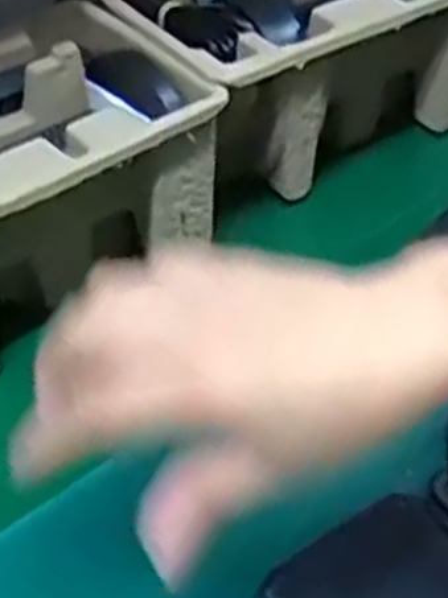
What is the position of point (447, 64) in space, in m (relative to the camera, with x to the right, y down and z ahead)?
(0.141, -0.148, 0.636)

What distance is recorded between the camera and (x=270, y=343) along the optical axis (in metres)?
0.321

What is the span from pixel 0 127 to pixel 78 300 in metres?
0.239

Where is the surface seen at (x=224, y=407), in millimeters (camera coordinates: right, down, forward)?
(0, 34, 315)

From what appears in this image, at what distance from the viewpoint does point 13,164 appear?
0.476m

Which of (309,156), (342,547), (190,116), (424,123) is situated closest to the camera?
(342,547)

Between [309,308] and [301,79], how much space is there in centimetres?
25.8

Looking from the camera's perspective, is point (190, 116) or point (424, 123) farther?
point (424, 123)

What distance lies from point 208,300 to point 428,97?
1.191 feet

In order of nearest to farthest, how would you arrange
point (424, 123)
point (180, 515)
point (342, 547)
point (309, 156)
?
point (180, 515) → point (342, 547) → point (309, 156) → point (424, 123)

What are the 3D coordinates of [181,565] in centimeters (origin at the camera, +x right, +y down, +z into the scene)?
(-1.4, 8.8, 33.0)

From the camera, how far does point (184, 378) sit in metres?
0.313

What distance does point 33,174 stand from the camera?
0.471 m

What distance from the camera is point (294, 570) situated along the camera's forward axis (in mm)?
411

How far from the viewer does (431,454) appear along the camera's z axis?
44.7cm

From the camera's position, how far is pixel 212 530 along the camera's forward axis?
0.335 metres

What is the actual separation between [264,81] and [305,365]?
0.263 meters

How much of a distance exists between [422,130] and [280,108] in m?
0.149

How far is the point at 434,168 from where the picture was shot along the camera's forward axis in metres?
0.655

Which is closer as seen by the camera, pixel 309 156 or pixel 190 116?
pixel 190 116

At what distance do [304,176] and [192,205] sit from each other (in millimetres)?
90

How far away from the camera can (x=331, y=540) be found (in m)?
0.418
